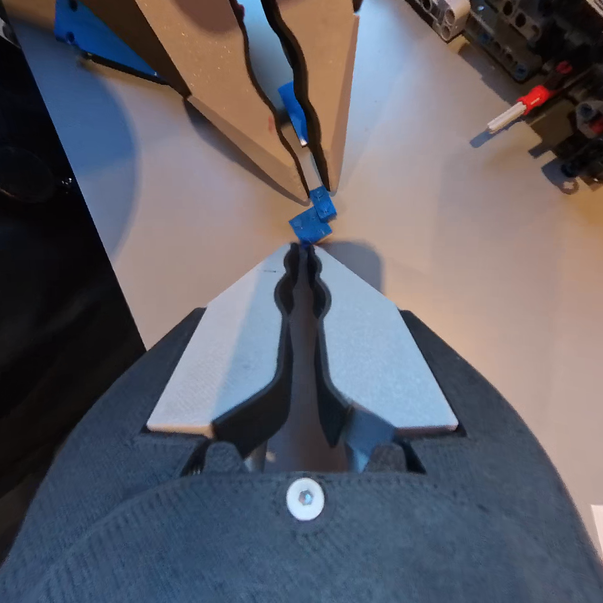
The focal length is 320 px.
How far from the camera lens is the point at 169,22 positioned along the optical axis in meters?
0.088

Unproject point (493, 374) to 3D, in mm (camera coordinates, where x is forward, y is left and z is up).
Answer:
(136, -81, -30)

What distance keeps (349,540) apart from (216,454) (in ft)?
0.087

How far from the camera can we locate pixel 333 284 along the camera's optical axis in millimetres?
107

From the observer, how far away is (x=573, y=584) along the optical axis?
0.044 m

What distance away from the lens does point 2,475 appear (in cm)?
21.7

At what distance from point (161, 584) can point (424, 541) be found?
3.6 cm

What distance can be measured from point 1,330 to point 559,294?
0.845 ft

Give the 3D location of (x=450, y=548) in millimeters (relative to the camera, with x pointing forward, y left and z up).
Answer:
(47, -21, -34)

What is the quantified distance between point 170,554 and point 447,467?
0.047 m

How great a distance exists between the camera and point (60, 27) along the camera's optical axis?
6.78 inches

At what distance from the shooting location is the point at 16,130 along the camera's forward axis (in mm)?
171

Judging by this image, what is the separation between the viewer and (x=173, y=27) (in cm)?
8.9

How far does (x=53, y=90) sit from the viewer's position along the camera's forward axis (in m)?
0.190

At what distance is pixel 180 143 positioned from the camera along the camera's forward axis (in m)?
0.171

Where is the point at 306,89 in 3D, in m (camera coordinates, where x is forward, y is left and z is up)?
(0.107, -0.002, 0.075)

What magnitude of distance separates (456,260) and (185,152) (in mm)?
150

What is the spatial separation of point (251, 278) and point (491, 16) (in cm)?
16.0
